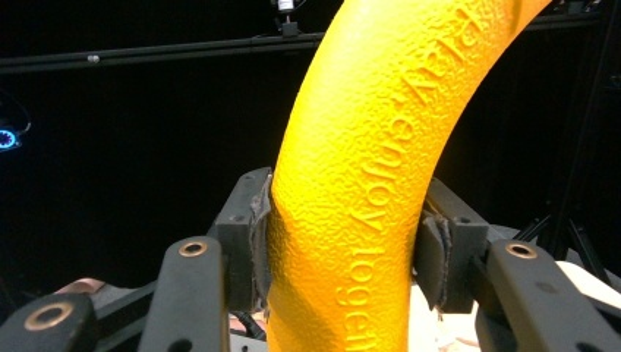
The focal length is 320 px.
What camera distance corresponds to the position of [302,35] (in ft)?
3.052

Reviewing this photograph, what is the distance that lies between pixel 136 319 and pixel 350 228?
5.0cm

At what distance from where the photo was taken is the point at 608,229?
1111 millimetres

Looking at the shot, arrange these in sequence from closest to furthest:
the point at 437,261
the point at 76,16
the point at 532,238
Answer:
the point at 437,261
the point at 76,16
the point at 532,238

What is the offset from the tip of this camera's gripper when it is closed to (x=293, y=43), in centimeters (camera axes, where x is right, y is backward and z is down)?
(-5.7, -82.2, -39.5)

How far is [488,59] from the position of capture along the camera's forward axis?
72 millimetres

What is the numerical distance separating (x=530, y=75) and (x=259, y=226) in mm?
1305

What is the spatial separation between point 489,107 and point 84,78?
1.325 m

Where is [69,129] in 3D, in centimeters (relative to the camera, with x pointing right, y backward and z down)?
(-75.8, -99.6, -14.5)

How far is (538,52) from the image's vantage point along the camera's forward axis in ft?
3.423

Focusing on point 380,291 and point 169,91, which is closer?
point 380,291

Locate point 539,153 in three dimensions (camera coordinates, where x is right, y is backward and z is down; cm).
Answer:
(85.1, -117.0, -8.3)

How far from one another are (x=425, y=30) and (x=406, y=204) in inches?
1.50

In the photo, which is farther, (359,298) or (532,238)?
(532,238)

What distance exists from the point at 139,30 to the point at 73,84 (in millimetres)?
266

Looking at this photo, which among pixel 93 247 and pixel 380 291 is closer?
pixel 380 291

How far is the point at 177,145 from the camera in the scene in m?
1.043

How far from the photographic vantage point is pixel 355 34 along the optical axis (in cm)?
7.0

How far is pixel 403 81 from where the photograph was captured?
68 millimetres

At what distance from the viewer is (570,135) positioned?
3.440 feet

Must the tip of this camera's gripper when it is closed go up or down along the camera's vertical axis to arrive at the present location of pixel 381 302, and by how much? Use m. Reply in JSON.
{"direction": "down", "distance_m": 0.025}

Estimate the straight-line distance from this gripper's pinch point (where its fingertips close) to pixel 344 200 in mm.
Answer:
39

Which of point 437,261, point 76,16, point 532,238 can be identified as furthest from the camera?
point 532,238

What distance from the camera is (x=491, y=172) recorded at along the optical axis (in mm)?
1220

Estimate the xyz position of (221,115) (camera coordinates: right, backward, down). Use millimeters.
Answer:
(-282, -1018, -193)

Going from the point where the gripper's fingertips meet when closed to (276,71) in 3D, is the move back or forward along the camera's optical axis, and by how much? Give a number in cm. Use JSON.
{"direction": "forward", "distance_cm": 87.9}

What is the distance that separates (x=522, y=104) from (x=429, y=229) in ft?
4.235
